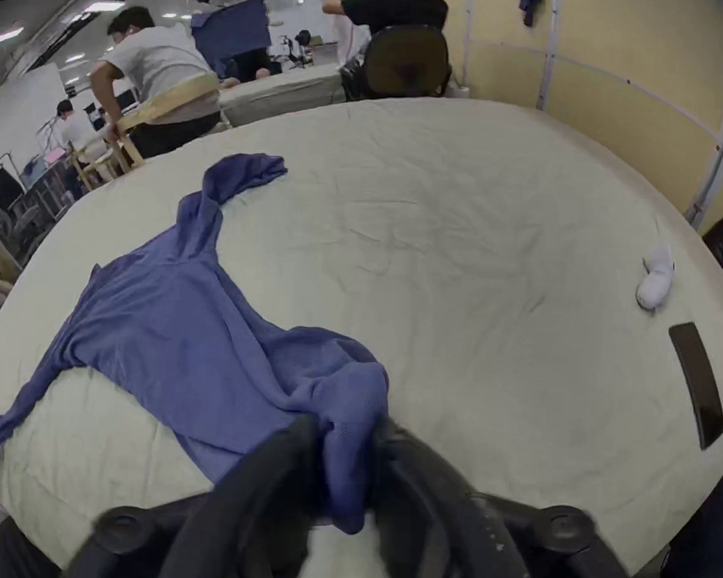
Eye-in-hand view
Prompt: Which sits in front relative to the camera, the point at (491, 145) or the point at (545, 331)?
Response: That would be the point at (545, 331).

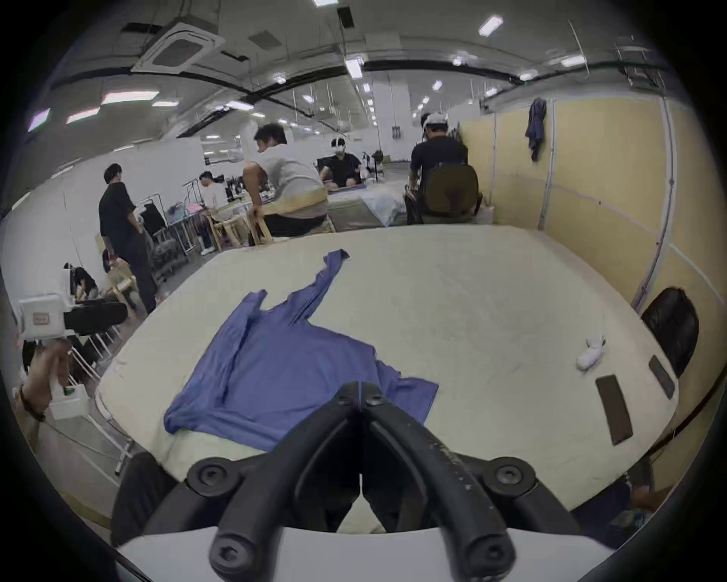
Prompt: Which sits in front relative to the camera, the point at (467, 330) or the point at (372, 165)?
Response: That would be the point at (467, 330).

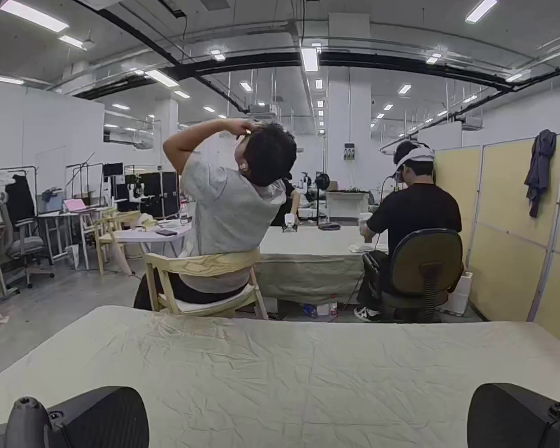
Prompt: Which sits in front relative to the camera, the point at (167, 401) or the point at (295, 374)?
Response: That would be the point at (167, 401).

